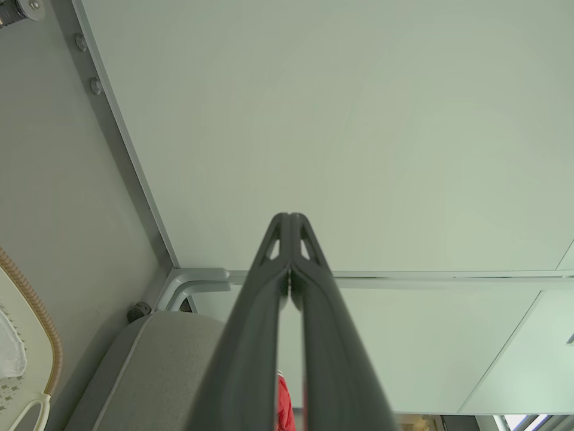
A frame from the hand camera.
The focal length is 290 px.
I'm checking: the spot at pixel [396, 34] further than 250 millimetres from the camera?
Yes.
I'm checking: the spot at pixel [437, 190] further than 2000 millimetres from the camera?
No.
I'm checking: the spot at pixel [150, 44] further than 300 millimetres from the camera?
Yes.
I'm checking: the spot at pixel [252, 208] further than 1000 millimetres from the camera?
No.
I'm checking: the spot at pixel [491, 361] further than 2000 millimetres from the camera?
No.
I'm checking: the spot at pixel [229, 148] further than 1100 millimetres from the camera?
No.
